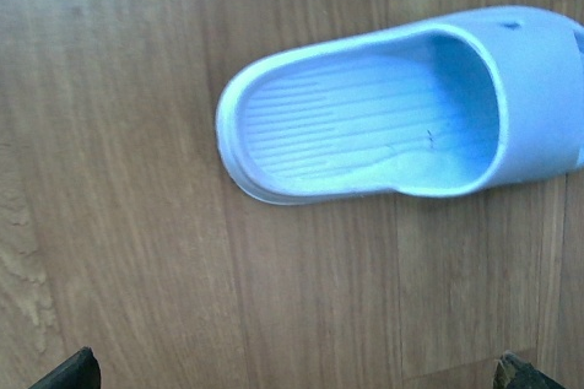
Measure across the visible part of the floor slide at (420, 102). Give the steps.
True size ≈ 9.1 cm
Edge pixels: (405, 25), (439, 196)
Apparent size = √((439 - 405)² + (196 - 25)²) = 174 px
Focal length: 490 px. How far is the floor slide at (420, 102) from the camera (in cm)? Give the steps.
Depth = focal length · true size / apparent size = 490 · 9.1 / 174 = 25.6 cm
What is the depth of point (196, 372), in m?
0.31
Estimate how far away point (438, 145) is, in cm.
28.4
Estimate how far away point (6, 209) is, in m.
0.27
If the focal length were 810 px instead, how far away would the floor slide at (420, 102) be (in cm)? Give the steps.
Depth = focal length · true size / apparent size = 810 · 9.1 / 174 = 42.4 cm
